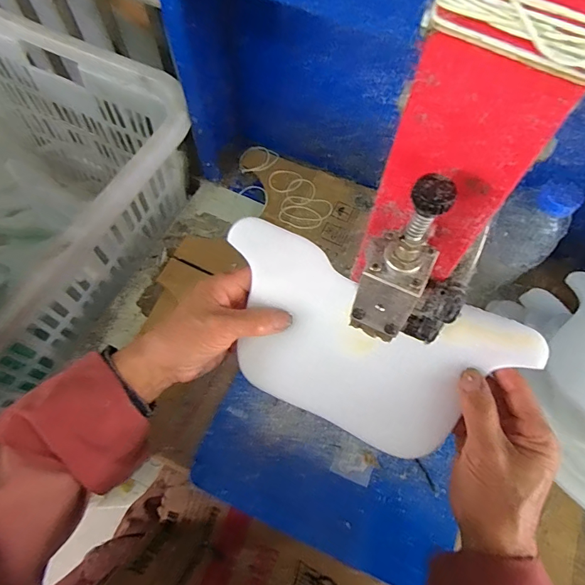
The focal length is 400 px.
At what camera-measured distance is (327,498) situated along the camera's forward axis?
1.502 ft

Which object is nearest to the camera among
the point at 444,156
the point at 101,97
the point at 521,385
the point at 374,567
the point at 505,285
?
the point at 444,156

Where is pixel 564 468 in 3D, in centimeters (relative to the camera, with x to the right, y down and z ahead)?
(29.1, 18.8, 42.9)

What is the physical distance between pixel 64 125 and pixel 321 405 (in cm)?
82.0

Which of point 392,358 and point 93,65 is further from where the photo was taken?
point 93,65

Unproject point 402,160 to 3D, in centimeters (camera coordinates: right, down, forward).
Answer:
(5.4, -6.5, 19.8)

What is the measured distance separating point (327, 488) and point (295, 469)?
0.137 feet

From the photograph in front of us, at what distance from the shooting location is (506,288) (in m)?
0.570

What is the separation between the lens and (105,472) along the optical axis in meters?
0.324

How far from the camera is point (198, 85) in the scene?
1.719ft

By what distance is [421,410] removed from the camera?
330mm

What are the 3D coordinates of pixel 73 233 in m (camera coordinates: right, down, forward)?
(-0.255, -0.069, 0.470)

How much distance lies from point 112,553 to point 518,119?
58.9 cm

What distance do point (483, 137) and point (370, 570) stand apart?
0.445 metres

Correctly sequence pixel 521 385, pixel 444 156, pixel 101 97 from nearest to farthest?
pixel 444 156, pixel 521 385, pixel 101 97

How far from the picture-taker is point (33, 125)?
83.5cm

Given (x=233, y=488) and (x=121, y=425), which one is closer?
(x=121, y=425)

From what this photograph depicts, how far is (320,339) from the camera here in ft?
1.140

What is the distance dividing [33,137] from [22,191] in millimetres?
168

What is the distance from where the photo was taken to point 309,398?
34.6 cm

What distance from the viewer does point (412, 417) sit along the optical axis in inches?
13.05

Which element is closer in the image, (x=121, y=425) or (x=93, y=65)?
(x=121, y=425)

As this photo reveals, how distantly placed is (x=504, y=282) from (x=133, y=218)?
53.4 cm
